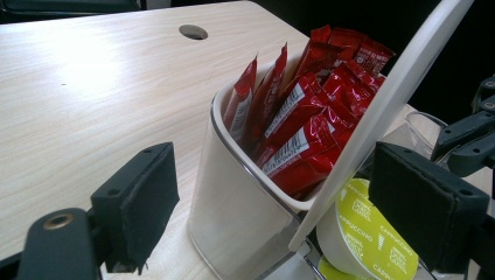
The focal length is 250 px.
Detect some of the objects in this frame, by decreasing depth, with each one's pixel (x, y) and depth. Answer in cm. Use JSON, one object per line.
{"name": "red foil packet", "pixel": [373, 55], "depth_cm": 18.6}
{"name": "red foil packet", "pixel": [349, 41], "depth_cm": 18.1}
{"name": "red foil packet", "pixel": [322, 35], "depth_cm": 16.7}
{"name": "red foil packet", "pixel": [318, 56], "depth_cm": 16.1}
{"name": "red foil packet", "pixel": [349, 84], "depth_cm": 15.7}
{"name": "red foil packet", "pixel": [262, 110], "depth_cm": 13.9}
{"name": "red foil packet", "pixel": [302, 103], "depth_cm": 12.6}
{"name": "red foil packet", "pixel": [342, 123], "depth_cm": 12.5}
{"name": "red foil packet", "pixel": [235, 113], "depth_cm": 11.1}
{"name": "red foil packet", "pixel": [312, 153], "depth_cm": 10.8}

